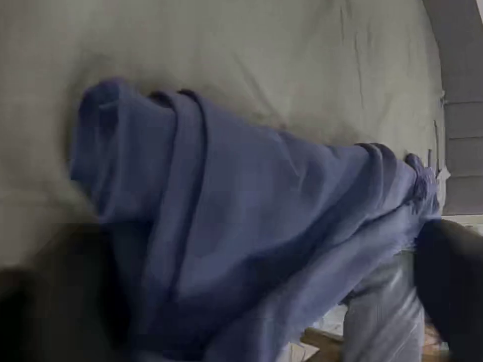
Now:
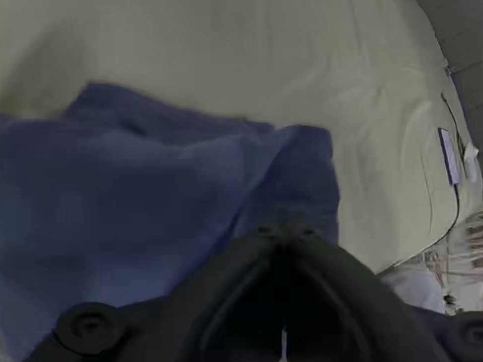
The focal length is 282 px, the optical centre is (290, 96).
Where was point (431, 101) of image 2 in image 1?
[429, 125]
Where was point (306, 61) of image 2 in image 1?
[391, 87]
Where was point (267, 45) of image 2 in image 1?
[381, 72]
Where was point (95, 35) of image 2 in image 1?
[328, 53]
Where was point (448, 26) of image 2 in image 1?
[452, 62]
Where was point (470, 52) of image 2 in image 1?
[464, 91]
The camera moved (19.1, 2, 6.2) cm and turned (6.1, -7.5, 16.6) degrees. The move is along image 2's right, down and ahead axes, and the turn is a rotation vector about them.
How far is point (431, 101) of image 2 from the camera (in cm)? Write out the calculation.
Same point in image 1: (429, 125)
Lens distortion: too large to triangulate
Depth by eye ≈ 72.2 cm
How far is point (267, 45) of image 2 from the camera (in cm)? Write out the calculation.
Same point in image 1: (381, 72)
Lens distortion: small
With the camera's turn undone = (381, 72) rotated by (-6.1, 7.5, -16.6) degrees = (415, 70)
Shift in x = 415 - 267 = 148 px
Pixels from centre = 415 - 290 = 125 px
Depth = (focal length × move right - pixels from centre × move ahead) / shift = (282 × 19.1 - 125 × 6.2) / 148 = (5386.2 - 775) / 148 = 4611.2 / 148 = 31.2 cm
